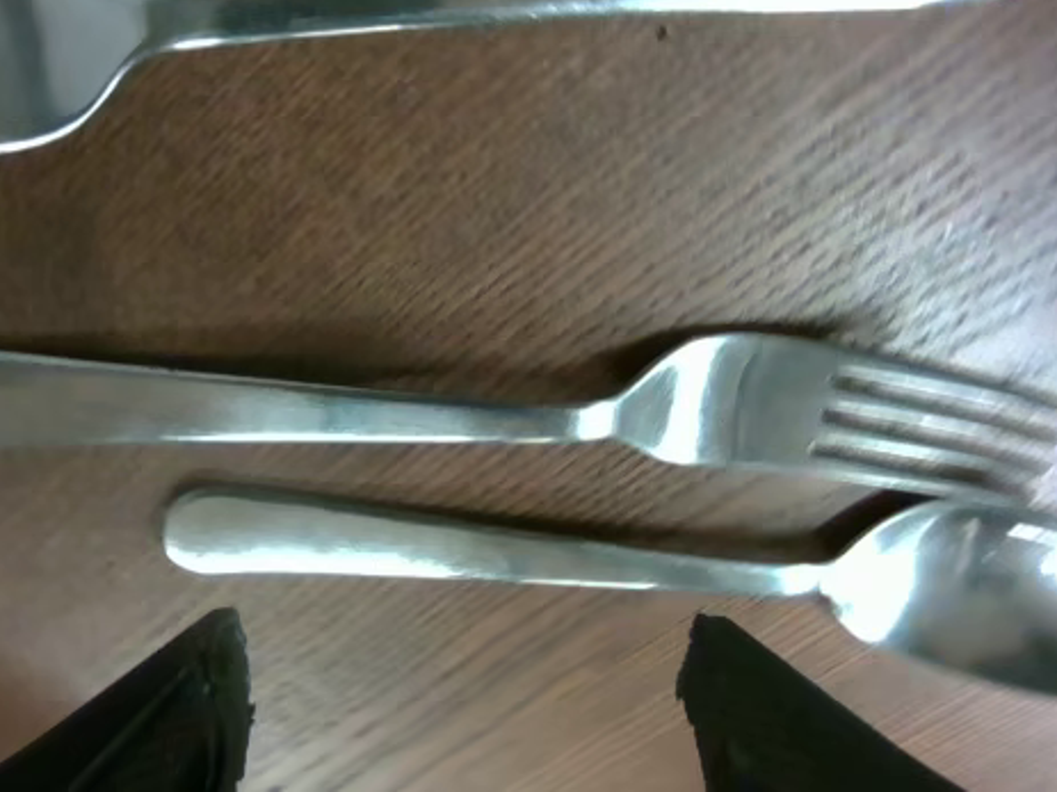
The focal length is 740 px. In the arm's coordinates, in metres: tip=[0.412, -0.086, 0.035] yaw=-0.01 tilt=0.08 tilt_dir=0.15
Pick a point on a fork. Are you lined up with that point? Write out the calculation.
Fork: pixel (423, 405)
Where the gripper would land: (446, 475)
Gap right in the image ≈ -0.003 m
Gap up in the image ≈ 0.015 m
Image right, in the arm's axes = (cos(yaw), sin(yaw)) = (cos(-0.01), sin(-0.01)) = (1.000, -0.010)
Image up, in the arm's axes = (-sin(yaw), cos(yaw)) = (0.010, 1.000)
Move = gap right · image right + gap up · image up = -0.003 · (1.000, -0.010) + 0.015 · (0.010, 1.000) = (-0.003, 0.015) m
New position = tip + move = (0.412, -0.086) + (-0.003, 0.015) = (0.409, -0.071) m
Length of the move = √((-0.003)² + 0.015²) = 0.015 m
Lined up (within 0.02 m)? 0.015 < 0.02, so yes
